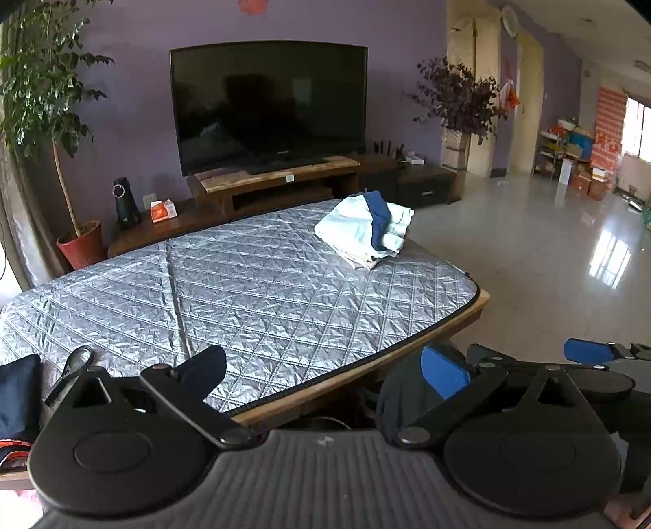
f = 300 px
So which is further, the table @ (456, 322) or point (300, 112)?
Point (300, 112)

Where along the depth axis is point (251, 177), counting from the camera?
139 cm

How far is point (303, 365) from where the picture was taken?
48 cm

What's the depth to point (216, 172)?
148 cm

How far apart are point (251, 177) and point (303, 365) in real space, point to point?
115 cm

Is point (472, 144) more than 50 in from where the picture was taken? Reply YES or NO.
YES

